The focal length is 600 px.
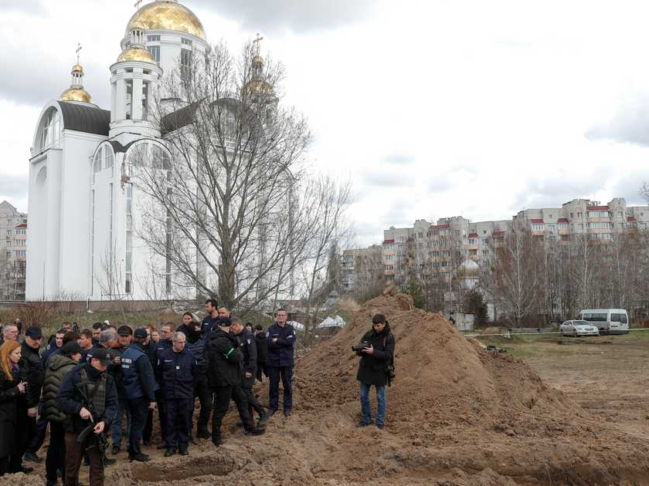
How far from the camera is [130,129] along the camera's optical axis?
3886 cm

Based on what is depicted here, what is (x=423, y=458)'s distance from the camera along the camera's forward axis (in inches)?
304

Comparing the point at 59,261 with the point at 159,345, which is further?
the point at 59,261

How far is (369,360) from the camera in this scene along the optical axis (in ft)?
28.5

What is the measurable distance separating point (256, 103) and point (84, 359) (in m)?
12.1

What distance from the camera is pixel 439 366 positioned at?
9.92 m

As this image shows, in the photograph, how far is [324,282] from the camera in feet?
69.8

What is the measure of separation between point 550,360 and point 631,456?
17.4 m

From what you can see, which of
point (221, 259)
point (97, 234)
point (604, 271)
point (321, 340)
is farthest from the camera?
point (604, 271)

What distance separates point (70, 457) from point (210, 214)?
45.5 feet

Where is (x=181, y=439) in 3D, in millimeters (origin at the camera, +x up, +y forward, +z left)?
(-2595, 7828, 1895)

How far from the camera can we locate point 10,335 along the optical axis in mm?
6641

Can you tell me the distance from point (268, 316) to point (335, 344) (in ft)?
30.6

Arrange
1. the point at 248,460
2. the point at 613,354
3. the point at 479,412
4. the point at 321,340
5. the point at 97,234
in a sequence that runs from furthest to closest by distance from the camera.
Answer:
the point at 97,234
the point at 613,354
the point at 321,340
the point at 479,412
the point at 248,460

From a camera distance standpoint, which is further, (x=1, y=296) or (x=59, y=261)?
(x=1, y=296)

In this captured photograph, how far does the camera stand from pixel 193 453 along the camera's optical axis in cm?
784

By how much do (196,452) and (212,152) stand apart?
12152 millimetres

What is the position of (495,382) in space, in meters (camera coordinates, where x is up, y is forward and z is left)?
(-2.32, 10.12, -2.84)

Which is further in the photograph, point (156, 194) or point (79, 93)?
point (79, 93)

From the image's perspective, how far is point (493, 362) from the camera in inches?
425

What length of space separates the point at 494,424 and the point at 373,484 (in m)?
2.56

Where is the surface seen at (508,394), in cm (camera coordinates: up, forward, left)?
(-245, 983, -297)

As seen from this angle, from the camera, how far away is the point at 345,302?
41014 millimetres
